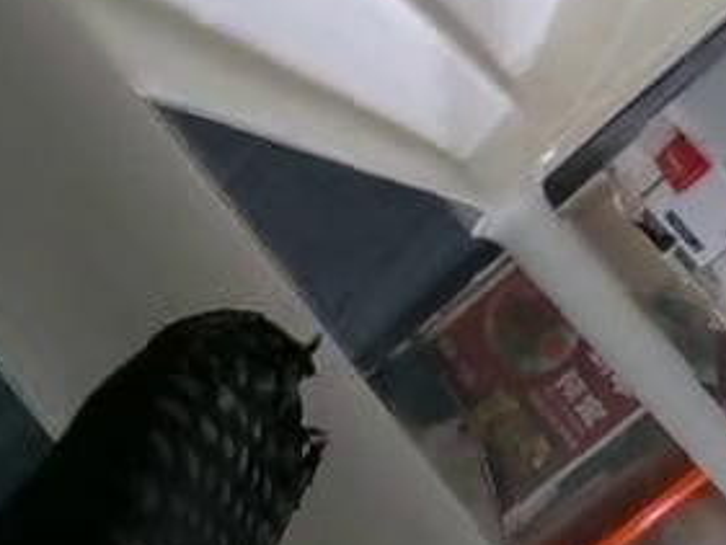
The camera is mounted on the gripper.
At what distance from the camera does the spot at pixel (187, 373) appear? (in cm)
8.4 cm
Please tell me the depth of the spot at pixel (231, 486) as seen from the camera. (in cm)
8.3 cm
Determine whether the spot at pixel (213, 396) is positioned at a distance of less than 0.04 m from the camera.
no
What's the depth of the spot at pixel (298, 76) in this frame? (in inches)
11.9 in
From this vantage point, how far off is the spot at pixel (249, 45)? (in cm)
27.2 cm
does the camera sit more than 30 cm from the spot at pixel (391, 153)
yes
